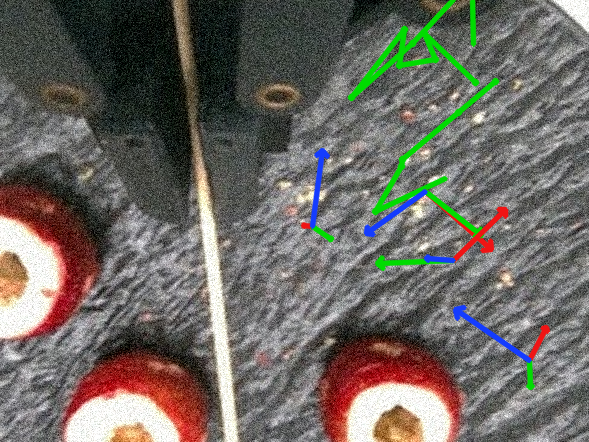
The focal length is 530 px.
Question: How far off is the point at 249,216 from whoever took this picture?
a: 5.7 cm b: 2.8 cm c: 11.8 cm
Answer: c

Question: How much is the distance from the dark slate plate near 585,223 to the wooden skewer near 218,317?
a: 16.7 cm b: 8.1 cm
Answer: b

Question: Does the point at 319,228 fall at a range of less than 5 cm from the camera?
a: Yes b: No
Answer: b

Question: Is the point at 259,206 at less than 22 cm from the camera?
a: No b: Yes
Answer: b

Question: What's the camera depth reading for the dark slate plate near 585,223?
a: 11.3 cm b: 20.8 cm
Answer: a

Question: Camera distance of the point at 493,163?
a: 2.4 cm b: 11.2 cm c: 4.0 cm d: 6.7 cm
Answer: b

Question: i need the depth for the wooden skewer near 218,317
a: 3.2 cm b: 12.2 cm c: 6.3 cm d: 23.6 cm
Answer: b

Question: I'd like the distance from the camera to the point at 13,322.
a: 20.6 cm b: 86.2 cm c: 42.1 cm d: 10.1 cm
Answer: d

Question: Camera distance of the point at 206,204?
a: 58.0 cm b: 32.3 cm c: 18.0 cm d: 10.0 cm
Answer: d

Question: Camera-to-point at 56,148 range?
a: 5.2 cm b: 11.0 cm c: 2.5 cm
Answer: b

